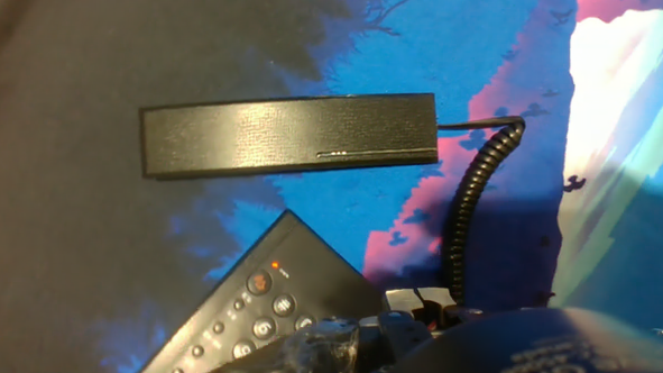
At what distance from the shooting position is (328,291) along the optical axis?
325 millimetres

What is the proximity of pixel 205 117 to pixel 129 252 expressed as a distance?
11.0 cm

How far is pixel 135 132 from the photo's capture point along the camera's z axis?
34.8cm

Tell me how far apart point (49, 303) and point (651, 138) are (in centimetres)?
42.2

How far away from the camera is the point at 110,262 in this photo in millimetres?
346

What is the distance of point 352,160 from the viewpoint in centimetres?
31.9

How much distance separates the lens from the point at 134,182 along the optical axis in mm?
348

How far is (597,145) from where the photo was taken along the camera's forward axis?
1.133ft

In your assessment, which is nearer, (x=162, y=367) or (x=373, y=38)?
(x=162, y=367)

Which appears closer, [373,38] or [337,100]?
[337,100]

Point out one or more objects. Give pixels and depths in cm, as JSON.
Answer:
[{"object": "handset", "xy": [288, 136], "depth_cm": 31.6}, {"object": "telephone", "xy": [261, 316], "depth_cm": 31.3}]

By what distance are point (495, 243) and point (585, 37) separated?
152mm

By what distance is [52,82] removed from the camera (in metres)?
0.35

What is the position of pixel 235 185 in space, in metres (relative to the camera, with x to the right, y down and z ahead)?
(-0.066, 0.000, 0.348)

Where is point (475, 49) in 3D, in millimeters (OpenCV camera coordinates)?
(98, -93, 348)

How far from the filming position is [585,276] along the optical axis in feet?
1.13

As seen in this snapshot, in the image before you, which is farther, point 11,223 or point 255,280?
point 11,223

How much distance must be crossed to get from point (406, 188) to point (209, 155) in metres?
0.13
